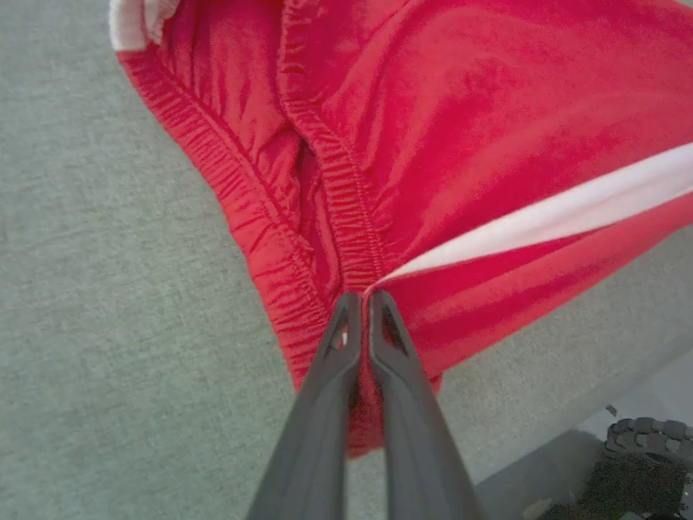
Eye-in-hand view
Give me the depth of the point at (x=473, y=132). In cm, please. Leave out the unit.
16.0
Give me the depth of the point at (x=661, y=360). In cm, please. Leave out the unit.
18.1
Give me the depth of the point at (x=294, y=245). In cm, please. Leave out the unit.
12.9
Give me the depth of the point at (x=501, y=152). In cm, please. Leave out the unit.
15.4
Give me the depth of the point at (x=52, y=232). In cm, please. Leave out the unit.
12.9
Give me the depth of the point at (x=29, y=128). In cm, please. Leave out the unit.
13.7
